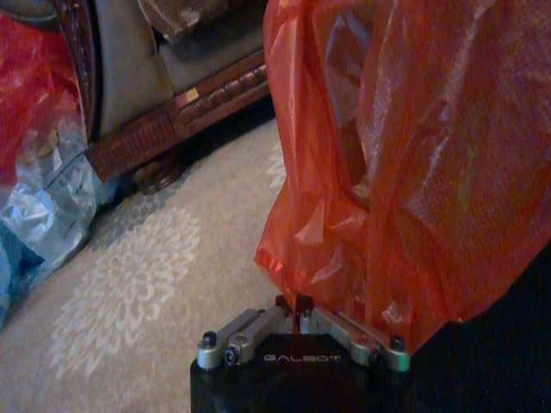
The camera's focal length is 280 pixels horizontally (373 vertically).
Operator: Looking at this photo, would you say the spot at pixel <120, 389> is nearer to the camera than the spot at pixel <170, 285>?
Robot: Yes.
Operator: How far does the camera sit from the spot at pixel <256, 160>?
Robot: 693 mm.
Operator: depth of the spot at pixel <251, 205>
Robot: 574 mm.
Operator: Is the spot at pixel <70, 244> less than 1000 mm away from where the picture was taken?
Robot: Yes.
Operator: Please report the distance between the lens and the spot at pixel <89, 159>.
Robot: 732 mm.
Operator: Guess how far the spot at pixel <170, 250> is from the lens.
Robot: 579 mm.
